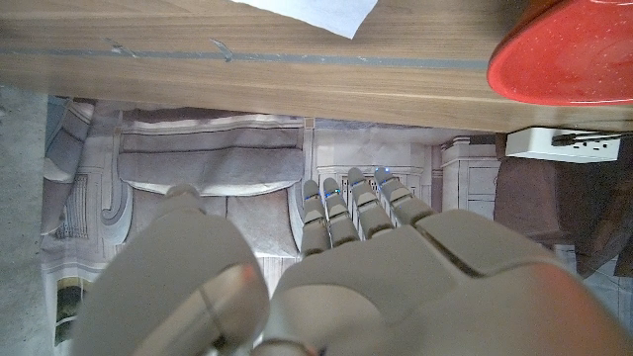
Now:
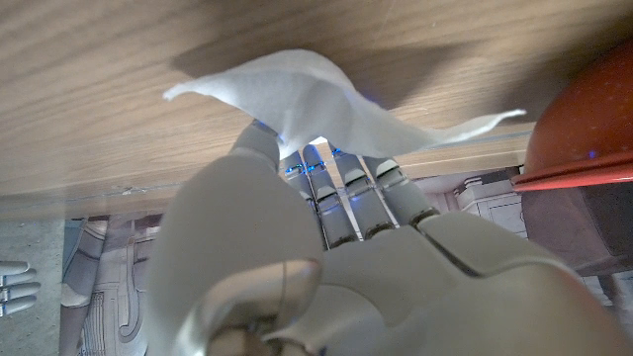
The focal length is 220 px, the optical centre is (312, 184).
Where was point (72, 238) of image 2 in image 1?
[56, 116]
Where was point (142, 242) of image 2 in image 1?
[129, 134]
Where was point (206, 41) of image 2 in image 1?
out of view
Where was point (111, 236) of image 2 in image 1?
[97, 123]
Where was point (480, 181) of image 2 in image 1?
[468, 141]
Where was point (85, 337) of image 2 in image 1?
[67, 214]
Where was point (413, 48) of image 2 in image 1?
out of view
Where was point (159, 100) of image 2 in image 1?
out of view
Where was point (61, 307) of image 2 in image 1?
[44, 180]
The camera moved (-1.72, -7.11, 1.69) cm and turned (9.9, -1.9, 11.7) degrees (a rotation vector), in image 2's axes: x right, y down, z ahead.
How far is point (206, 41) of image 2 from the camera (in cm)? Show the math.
Same point in image 1: out of view, so can't triangulate
Estimated depth: about 8.6 cm
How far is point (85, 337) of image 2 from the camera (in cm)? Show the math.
Same point in image 1: (67, 214)
Lens distortion: small, but non-square pixels can throw off triangulation
Estimated depth: about 67.2 cm
